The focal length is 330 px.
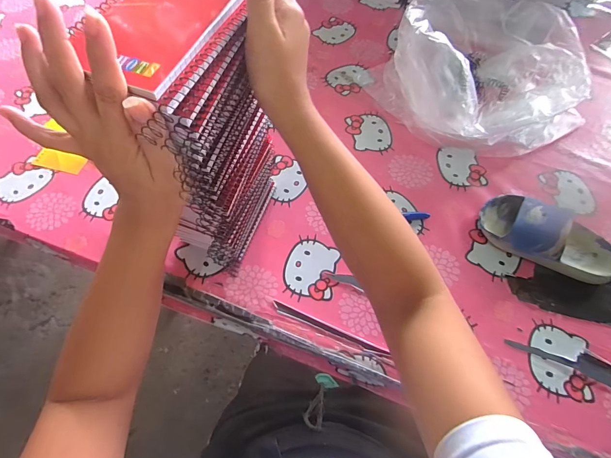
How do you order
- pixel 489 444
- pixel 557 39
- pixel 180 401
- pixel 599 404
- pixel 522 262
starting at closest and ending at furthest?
pixel 489 444 → pixel 599 404 → pixel 522 262 → pixel 557 39 → pixel 180 401

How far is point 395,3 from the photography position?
697 mm

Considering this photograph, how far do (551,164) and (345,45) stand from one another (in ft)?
1.428

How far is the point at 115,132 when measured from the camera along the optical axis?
220 millimetres

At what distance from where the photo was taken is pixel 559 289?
1.446 feet

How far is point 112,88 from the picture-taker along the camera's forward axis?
20.3 centimetres

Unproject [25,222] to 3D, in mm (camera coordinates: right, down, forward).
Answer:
(-396, -10, 484)

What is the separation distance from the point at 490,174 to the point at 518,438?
424 mm

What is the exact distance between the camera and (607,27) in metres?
0.670

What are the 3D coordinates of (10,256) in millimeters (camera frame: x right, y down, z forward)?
(-1193, 109, 1393)

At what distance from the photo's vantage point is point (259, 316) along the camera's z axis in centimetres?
42.1

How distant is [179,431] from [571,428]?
1086mm

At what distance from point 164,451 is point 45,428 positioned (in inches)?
37.64

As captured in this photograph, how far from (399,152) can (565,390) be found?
1.239ft

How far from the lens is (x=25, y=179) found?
51.9 cm

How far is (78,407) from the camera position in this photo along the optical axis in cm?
30.0

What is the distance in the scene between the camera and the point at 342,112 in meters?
0.573

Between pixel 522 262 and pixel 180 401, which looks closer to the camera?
pixel 522 262

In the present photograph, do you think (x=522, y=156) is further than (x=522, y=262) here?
Yes

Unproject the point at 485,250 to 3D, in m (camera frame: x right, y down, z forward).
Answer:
(0.250, 0.029, 0.454)

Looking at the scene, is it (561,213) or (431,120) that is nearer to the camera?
(561,213)

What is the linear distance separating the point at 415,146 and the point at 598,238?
28.2cm

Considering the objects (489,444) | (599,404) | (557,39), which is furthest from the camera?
(557,39)
